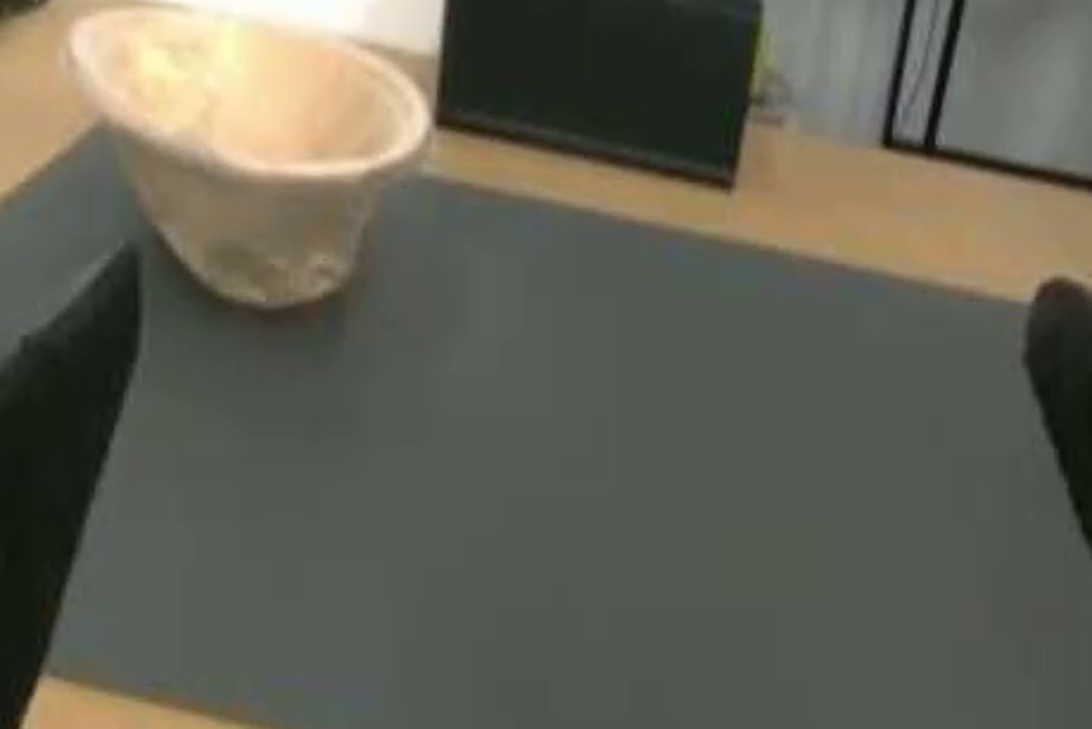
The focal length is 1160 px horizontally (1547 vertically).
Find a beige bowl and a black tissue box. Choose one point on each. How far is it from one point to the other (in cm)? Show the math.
Beige bowl: at (252, 181), depth ≈ 44.5 cm
Black tissue box: at (592, 58), depth ≈ 73.7 cm
Difference in the image plane ≈ 17.8 cm
Depth difference = 73.7 - 44.5 = 29.2 cm
Distance = √(difference in the image plane² + depth difference²) = √(17.8² + 29.2²) = 34.2 cm
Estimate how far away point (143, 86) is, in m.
0.57
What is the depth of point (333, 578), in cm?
37.7
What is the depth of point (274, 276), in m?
0.50
